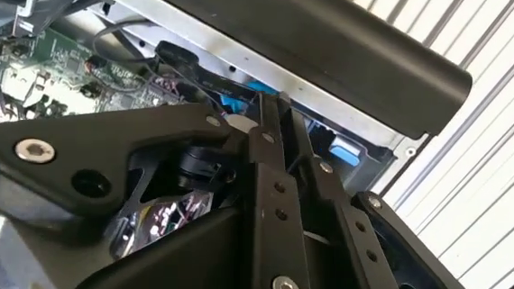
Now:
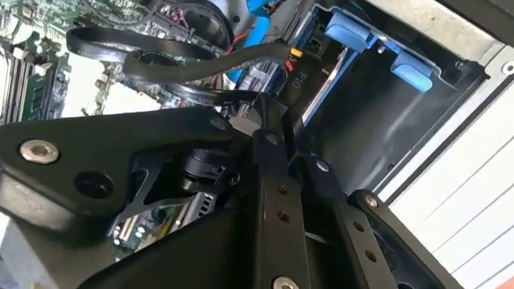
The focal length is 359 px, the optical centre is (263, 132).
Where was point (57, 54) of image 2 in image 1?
[64, 115]
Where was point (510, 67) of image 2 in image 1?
[410, 151]
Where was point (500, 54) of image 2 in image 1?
[402, 142]
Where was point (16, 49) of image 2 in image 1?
[29, 112]
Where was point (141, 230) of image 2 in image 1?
hidden
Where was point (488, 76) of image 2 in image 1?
[396, 157]
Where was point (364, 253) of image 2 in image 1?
on the gripper
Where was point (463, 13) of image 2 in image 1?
[372, 115]
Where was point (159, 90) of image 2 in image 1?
hidden
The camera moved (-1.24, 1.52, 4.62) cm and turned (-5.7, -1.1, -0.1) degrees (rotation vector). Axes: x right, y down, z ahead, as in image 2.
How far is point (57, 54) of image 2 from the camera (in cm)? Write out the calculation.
Same point in image 1: (64, 115)
Lens distortion: small
Without the rotation = (64, 115) rotated by (5.7, 1.1, 0.1) degrees = (71, 79)
Shift in y = 79 − 54 = 25 px
Pixels from centre = 79 − 132 = -53 px
Depth = (focal length × move down − pixels from centre × move ahead) / shift = (359 × 1.52 − (-53) × 4.62) / 25 = (545.68 − (-244.86)) / 25 = 790.54 / 25 = 31.6 cm
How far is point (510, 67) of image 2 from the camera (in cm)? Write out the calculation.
Same point in image 1: (410, 151)
Lens distortion: small
Without the rotation = (410, 151) rotated by (5.7, 1.1, 0.1) degrees = (418, 116)
Shift in x = 418 − 510 = -92 px
Pixels from centre = 418 − 263 = 155 px
Depth = (focal length × move right − pixels from centre × move ahead) / shift = (359 × (-1.24) − 155 × 4.62) / (-92) = (-445.16 − 716.1) / (-92) = -1161.26 / (-92) = 12.6 cm
